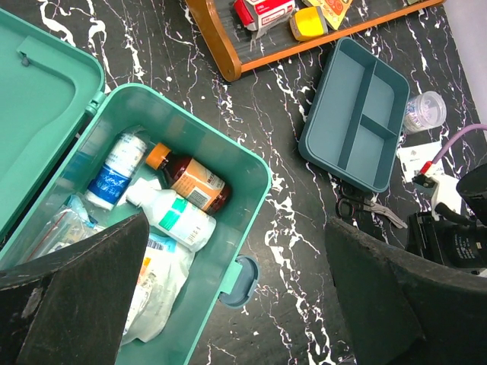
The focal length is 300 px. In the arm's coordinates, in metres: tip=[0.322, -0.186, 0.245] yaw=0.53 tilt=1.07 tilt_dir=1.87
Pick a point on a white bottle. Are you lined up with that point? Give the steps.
White bottle: pixel (170, 213)
Where the gripper would land if lowered vertically: (171, 225)
Offset right in the picture ≈ -0.003 m
Offset up in the picture ≈ 0.013 m
Picture right, in the arm's axes = (cos(yaw), sin(yaw)) = (cos(0.53), sin(0.53)) = (0.863, 0.506)
Picture up, in the arm's axes = (-sin(yaw), cos(yaw)) = (-0.506, 0.863)
Move = offset right × picture right + offset up × picture up = -0.003 × (0.863, 0.506) + 0.013 × (-0.506, 0.863) = (-0.009, 0.010) m
New position = tip + move = (0.322, -0.186) + (-0.009, 0.010) = (0.313, -0.176) m
Distance to move = √((-0.009)² + 0.010²) = 0.013 m
Lined up (within 0.02 m)? 0.013 < 0.02, so yes
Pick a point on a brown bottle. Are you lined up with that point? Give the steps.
Brown bottle: pixel (193, 182)
Where the gripper would land if lowered vertically: (171, 225)
Offset right in the picture ≈ 0.022 m
Offset up in the picture ≈ 0.048 m
Picture right, in the arm's axes = (cos(yaw), sin(yaw)) = (cos(0.53), sin(0.53)) = (0.863, 0.506)
Picture up, in the arm's axes = (-sin(yaw), cos(yaw)) = (-0.506, 0.863)
Move = offset right × picture right + offset up × picture up = 0.022 × (0.863, 0.506) + 0.048 × (-0.506, 0.863) = (-0.005, 0.053) m
New position = tip + move = (0.322, -0.186) + (-0.005, 0.053) = (0.317, -0.133) m
Distance to move = √((-0.005)² + 0.053²) = 0.053 m
Lined up (within 0.02 m)? 0.053 ≥ 0.02, so no
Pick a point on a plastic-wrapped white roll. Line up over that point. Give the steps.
Plastic-wrapped white roll: pixel (110, 182)
Where the gripper would land if lowered vertically: (171, 225)
Offset right in the picture ≈ -0.063 m
Offset up in the picture ≈ 0.044 m
Picture right, in the arm's axes = (cos(yaw), sin(yaw)) = (cos(0.53), sin(0.53)) = (0.863, 0.506)
Picture up, in the arm's axes = (-sin(yaw), cos(yaw)) = (-0.506, 0.863)
Move = offset right × picture right + offset up × picture up = -0.063 × (0.863, 0.506) + 0.044 × (-0.506, 0.863) = (-0.077, 0.006) m
New position = tip + move = (0.322, -0.186) + (-0.077, 0.006) = (0.245, -0.180) m
Distance to move = √((-0.077)² + 0.006²) = 0.077 m
Lined up before moving (within 0.02 m)? 0.077 ≥ 0.02, so no
